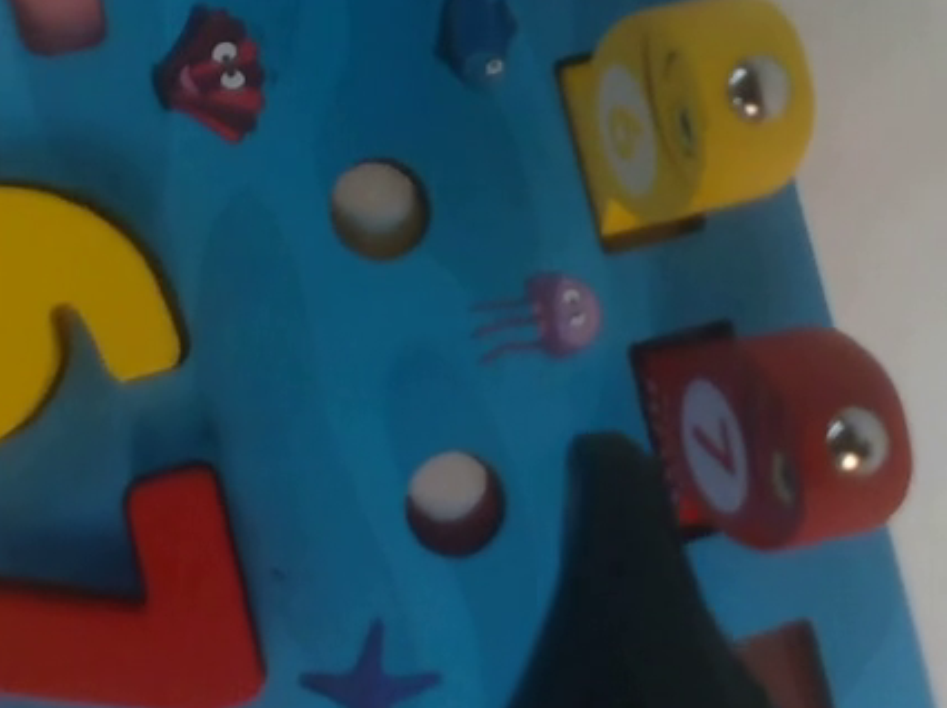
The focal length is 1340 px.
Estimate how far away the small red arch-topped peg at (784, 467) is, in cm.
14.4
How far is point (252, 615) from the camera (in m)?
0.16
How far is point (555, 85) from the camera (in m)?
0.17
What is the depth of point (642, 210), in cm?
15.6
